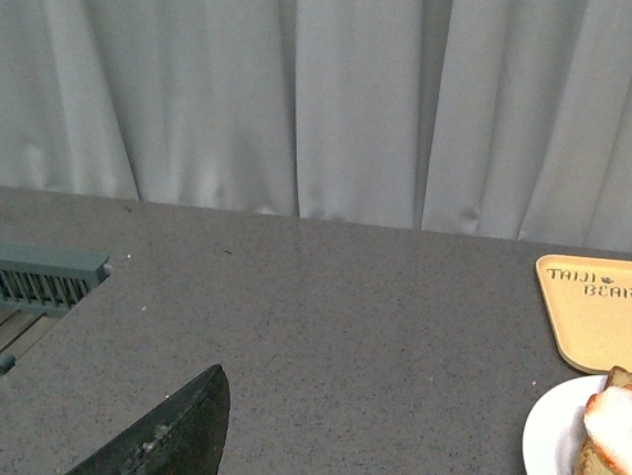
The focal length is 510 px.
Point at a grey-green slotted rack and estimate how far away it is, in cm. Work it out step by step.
Pixel: (41, 282)
Edge pixels: (40, 311), (47, 246)
Span in the image = √((47 - 40)² + (311 - 246)²) = 65 px
True span ≈ 8.6 cm
Depth = focal length · true span / span in the image = 510 · 8.6 / 65 = 67.5 cm
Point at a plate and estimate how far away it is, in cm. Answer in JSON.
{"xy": [553, 467], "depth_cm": 39.1}
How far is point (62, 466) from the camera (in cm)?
39.1
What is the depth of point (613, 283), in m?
0.659
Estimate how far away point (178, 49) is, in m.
0.665
